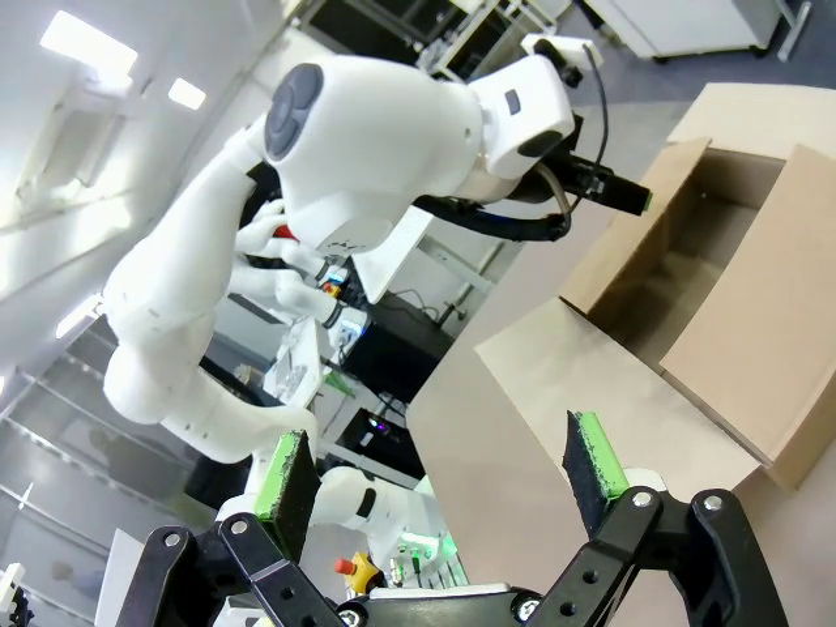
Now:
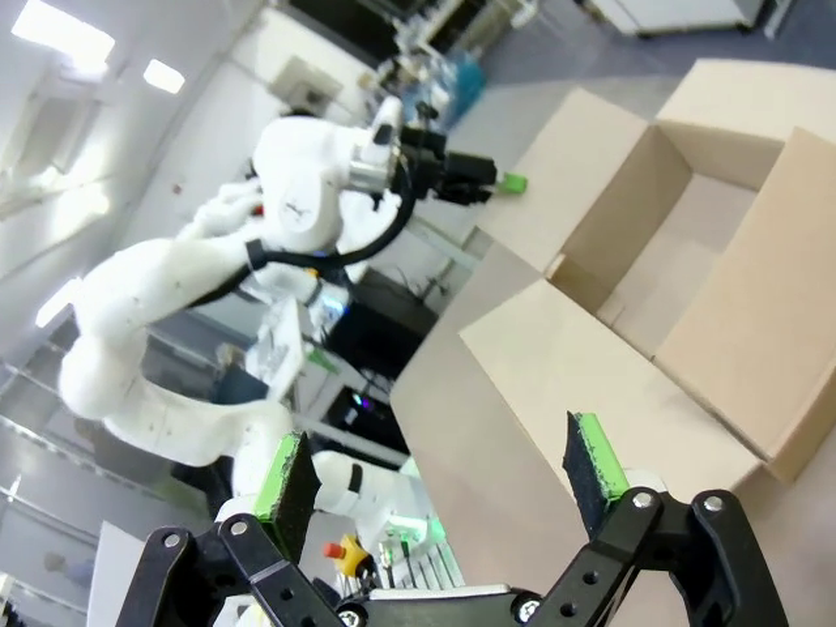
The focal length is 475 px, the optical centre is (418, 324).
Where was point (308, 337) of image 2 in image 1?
[326, 360]
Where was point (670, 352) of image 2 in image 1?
[674, 360]
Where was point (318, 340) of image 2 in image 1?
[335, 362]
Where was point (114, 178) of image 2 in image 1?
[137, 192]
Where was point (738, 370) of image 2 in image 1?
[740, 379]
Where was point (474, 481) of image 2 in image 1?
[487, 494]
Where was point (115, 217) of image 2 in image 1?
[137, 232]
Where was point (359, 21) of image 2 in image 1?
[381, 45]
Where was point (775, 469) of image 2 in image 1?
[775, 474]
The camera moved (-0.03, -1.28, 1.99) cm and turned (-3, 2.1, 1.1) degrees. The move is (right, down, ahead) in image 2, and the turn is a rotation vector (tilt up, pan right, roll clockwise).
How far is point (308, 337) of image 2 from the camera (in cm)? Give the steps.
In image 1: (326, 360)
Lens distortion: small
Without the rotation = (326, 360) rotated by (3, -2.1, -1.1) degrees = (309, 337)
Shift in x = 309 - 308 = 1 px, too small to triangulate
Estimated depth ≈ 198.8 cm
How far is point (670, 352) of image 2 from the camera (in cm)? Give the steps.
In image 1: (674, 360)
Lens distortion: too large to triangulate
Estimated depth ≈ 33.6 cm
